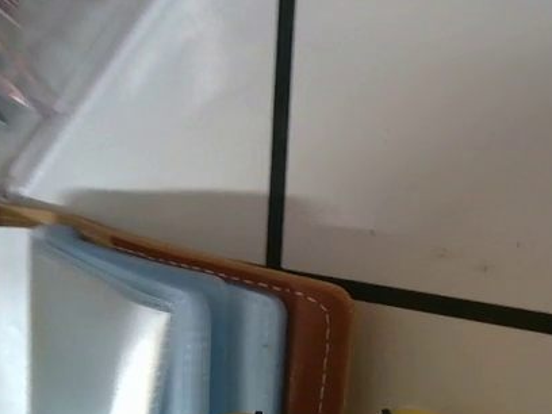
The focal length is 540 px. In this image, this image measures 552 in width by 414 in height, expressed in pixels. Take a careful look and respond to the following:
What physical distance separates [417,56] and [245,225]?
0.159ft

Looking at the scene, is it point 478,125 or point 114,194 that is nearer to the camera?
point 478,125

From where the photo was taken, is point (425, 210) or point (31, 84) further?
point (31, 84)

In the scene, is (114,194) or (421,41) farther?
(114,194)

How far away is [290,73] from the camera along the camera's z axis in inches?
4.22

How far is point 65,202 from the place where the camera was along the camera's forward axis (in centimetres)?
13.7

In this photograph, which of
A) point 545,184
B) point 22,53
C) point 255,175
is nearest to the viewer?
point 545,184

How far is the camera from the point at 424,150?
9.7 centimetres

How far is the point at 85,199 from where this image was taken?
0.440ft

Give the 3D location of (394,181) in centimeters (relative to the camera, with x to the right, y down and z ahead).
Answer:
(2.2, -0.5, 10.0)

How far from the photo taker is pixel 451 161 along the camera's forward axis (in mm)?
95

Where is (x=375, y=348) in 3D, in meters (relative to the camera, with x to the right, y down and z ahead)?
(0.020, 0.029, 0.105)

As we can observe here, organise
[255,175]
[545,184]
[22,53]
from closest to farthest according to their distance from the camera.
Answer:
[545,184] → [255,175] → [22,53]

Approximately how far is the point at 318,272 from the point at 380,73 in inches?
1.60

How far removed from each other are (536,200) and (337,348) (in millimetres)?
46

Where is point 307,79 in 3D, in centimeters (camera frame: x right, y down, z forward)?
(0.6, -2.5, 10.6)

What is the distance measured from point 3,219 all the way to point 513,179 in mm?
125

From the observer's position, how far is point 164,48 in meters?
0.119

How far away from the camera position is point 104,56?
127 mm

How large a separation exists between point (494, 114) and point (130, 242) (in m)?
0.083

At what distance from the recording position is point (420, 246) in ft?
0.326

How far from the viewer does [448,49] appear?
0.094 meters

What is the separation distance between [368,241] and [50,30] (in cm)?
8.8
